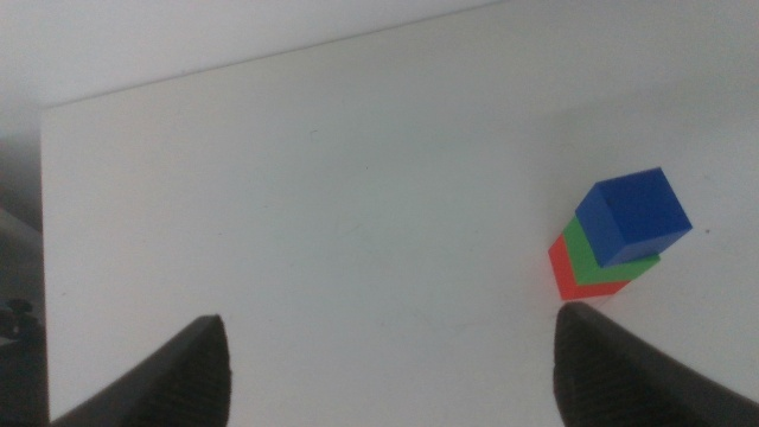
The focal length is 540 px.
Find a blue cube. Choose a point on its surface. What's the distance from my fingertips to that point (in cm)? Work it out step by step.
Where the fingertips would meet: at (396, 353), depth: about 11.9 cm
Blue cube: at (631, 214), depth: about 36.7 cm
Ahead = object depth - fingertip depth = 36.7 - 11.9 = 24.8 cm
Right of the fingertips: about 16.8 cm
Down from the fingertips: about -3.1 cm
Distance = sqrt(ahead^2 + right^2 + down^2) = sqrt(24.8^2 + 16.8^2 + (-3.1)^2) = 30.1 cm
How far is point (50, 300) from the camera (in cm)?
52.5
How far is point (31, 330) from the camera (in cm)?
55.6
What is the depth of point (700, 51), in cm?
61.8
